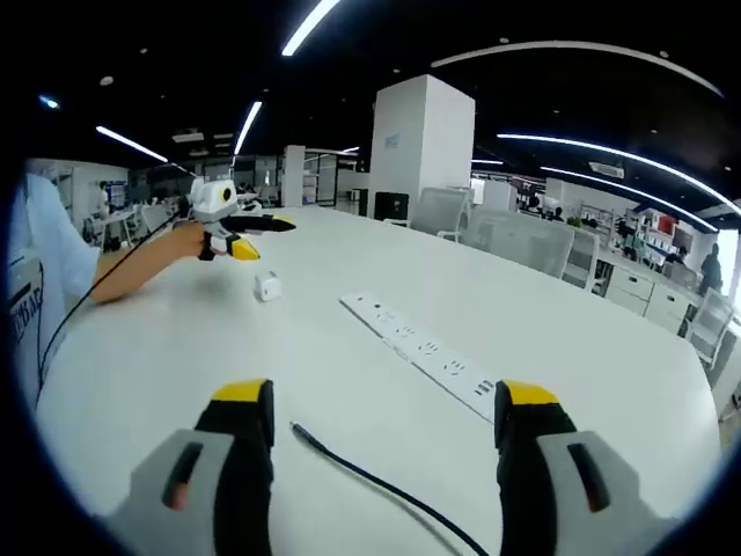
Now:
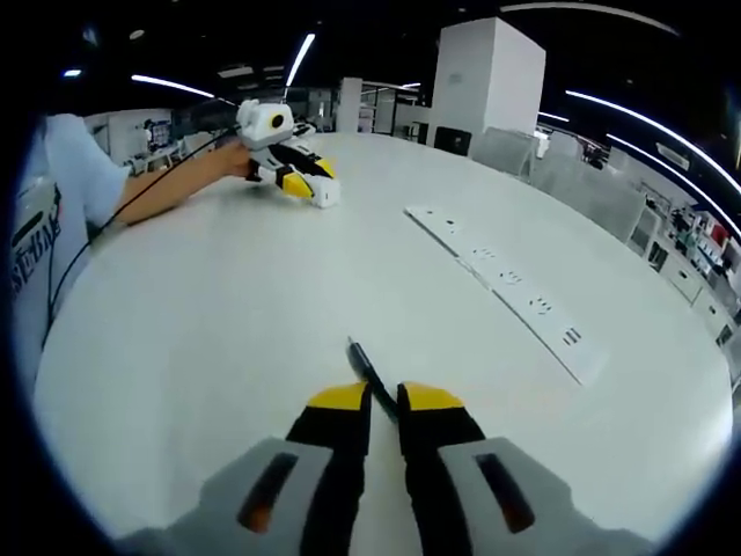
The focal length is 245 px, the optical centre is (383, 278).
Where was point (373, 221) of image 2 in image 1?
[311, 313]
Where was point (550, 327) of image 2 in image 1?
[463, 384]
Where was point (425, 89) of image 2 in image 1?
[363, 154]
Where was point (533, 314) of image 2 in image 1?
[447, 376]
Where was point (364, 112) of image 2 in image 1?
[307, 181]
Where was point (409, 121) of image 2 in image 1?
[350, 186]
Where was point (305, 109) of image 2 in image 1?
[252, 179]
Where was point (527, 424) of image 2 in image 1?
[442, 461]
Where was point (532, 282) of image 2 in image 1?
[449, 347]
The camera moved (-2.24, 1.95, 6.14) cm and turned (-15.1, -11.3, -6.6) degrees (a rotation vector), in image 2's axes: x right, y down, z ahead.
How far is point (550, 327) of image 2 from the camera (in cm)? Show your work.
In image 1: (463, 384)
Lens distortion: too large to triangulate
Depth by eye: about 17.3 cm
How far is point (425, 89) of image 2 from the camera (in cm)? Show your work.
In image 1: (363, 154)
Lens distortion: too large to triangulate
Depth by eye: about 285.5 cm
